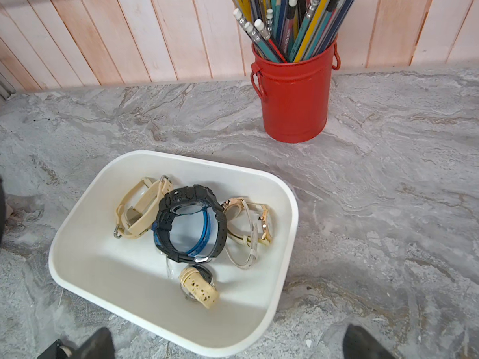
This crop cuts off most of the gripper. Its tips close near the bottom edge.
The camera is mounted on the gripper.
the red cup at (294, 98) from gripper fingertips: 28.5 cm
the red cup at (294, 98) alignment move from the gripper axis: 7.3 cm to the right and 4.0 cm up
